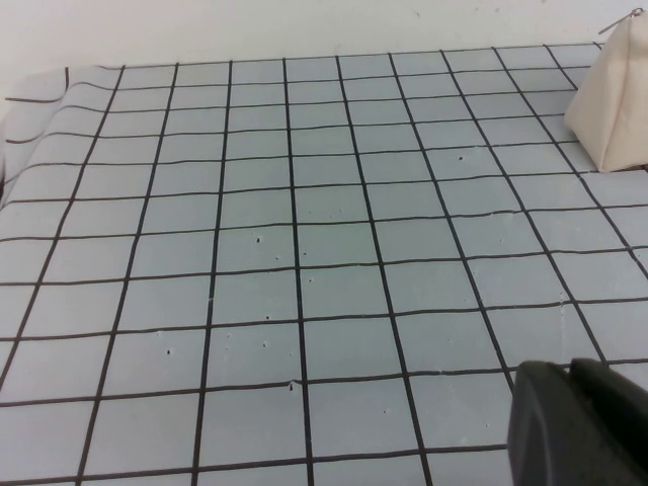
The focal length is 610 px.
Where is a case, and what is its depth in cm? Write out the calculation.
Pixel: (616, 99)
Edge pixels: (605, 43), (605, 171)
Size in pixels = 171 - 43 = 128 px
Real size ≈ 10.6 cm
Distance from the camera = focal length · real size / size in pixels = 610 · 10.6 / 128 = 50.5 cm
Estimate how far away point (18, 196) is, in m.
0.517
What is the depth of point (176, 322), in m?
0.406
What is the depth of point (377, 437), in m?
0.339
